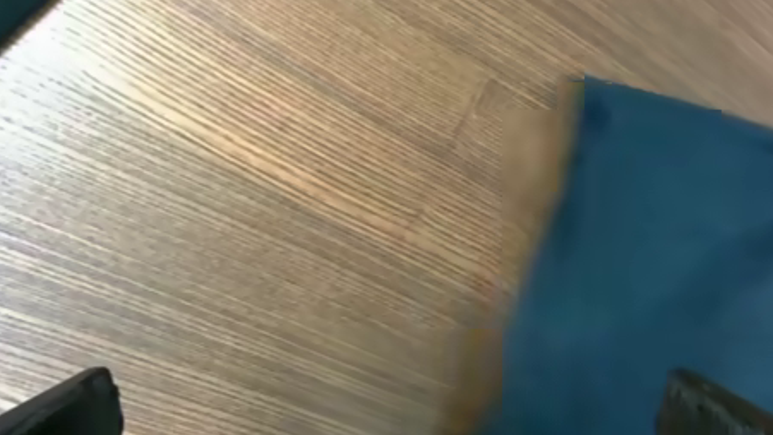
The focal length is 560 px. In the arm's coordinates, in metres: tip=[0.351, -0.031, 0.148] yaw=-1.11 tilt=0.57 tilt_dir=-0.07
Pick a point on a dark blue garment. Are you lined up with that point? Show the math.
Dark blue garment: pixel (722, 268)
Going straight down, the gripper lands at: (278, 283)
Gap right in the picture ≈ 0.262 m
Gap up in the picture ≈ 0.002 m
Picture right, in the arm's axes = (cos(yaw), sin(yaw)) = (cos(-1.11), sin(-1.11)) = (0.445, -0.896)
Picture up, in the arm's axes = (-sin(yaw), cos(yaw)) = (0.896, 0.445)
Move = gap right × picture right + gap up × picture up = 0.262 × (0.445, -0.896) + 0.002 × (0.896, 0.445) = (0.118, -0.234) m
Target = tip + move = (0.351, -0.031) + (0.118, -0.234) = (0.469, -0.265) m
Length of the move = √(0.118² + (-0.234)²) = 0.262 m
Lined up (within 0.02 m)? 0.262 ≥ 0.02, so no
